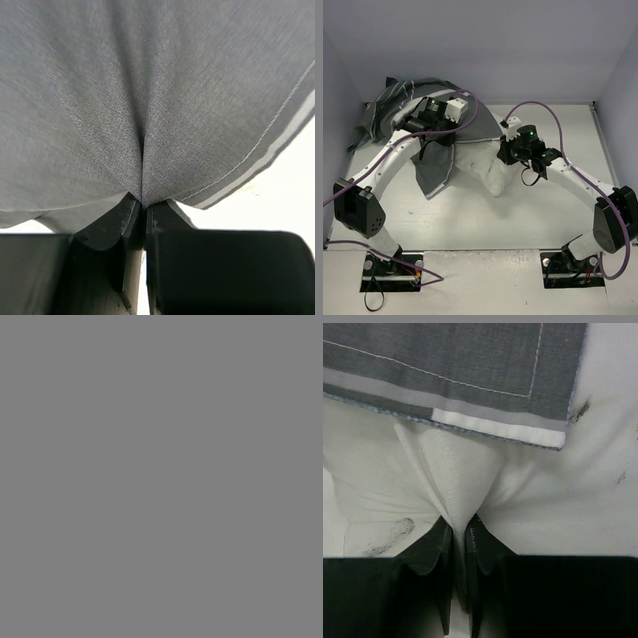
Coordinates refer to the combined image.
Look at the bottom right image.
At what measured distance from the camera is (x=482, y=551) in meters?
0.085

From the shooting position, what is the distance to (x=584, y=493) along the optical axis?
15.8cm

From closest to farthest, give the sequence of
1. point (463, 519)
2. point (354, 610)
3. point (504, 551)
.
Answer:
point (354, 610)
point (504, 551)
point (463, 519)

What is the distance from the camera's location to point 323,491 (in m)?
0.306

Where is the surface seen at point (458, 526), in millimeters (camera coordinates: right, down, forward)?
(-10, 21, 119)

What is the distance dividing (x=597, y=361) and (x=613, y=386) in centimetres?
1.7

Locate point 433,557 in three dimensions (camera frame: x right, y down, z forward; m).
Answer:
(-0.014, 0.024, 0.079)

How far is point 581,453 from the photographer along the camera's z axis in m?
0.153

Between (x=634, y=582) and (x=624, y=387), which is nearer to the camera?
(x=634, y=582)

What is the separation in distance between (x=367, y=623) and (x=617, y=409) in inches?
6.56

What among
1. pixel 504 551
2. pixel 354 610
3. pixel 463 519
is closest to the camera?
pixel 354 610

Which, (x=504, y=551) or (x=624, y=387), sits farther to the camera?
(x=624, y=387)

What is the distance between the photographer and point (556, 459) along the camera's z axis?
15.2cm

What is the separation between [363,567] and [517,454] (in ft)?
0.411

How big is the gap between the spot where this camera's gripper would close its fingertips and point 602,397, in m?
0.107

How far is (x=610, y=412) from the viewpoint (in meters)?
0.155

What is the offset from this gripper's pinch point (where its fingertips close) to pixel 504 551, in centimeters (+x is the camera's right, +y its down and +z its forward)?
(2.0, 0.3, -6.1)

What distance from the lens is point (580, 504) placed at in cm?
16.0

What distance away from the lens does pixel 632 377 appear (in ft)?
0.508

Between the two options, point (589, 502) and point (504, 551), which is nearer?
point (504, 551)

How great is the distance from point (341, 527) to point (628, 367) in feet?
1.036

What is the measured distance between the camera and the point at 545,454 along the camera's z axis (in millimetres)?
151

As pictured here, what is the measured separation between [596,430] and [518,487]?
5.6cm

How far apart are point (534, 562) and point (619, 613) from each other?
11 mm

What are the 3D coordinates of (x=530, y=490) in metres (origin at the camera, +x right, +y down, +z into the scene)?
(0.029, 0.006, 0.154)
